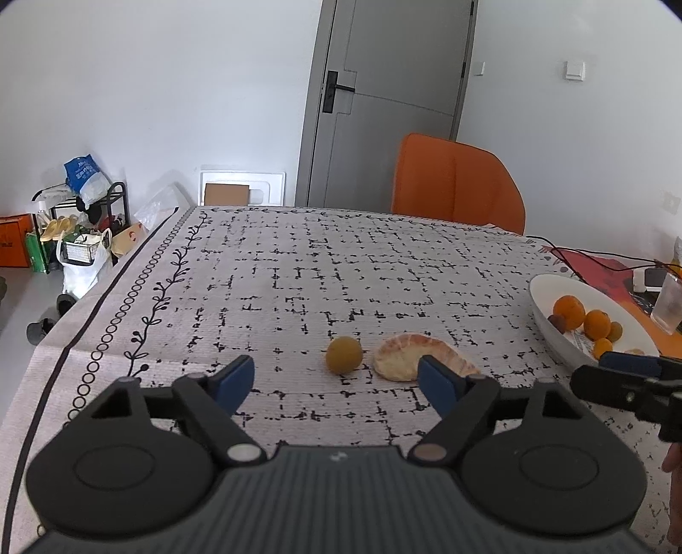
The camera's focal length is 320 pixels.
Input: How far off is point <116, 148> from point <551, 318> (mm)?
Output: distance from point <551, 318> to point <116, 148> is roughly 1957 millimetres
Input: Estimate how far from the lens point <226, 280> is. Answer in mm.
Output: The distance from the camera to point <226, 280> comes out to 300 millimetres.
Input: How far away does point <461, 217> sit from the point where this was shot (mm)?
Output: The z-distance from the camera to point <461, 217> is 861 millimetres.
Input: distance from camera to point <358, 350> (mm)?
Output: Relative to the camera, point <358, 350> sits at a depth of 219 millimetres.
